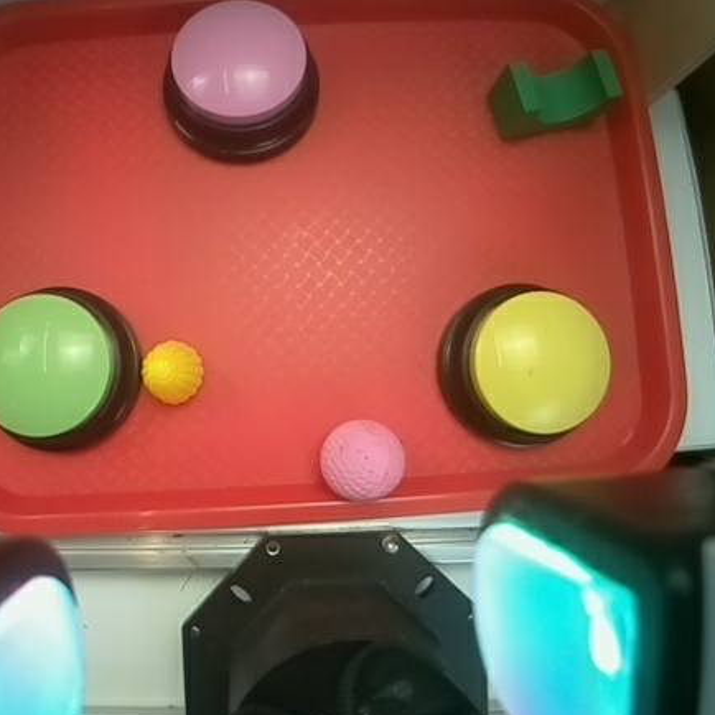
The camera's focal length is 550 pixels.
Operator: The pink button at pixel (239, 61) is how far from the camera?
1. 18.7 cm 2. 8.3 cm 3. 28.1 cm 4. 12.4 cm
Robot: 3.
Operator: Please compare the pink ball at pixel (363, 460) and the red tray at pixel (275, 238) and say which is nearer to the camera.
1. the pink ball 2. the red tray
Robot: 1.
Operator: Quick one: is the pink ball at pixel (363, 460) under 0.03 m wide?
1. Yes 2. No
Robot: 2.
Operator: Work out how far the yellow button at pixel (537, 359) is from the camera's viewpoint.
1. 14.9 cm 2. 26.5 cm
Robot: 2.
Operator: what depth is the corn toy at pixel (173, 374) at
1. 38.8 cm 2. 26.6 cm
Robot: 2.
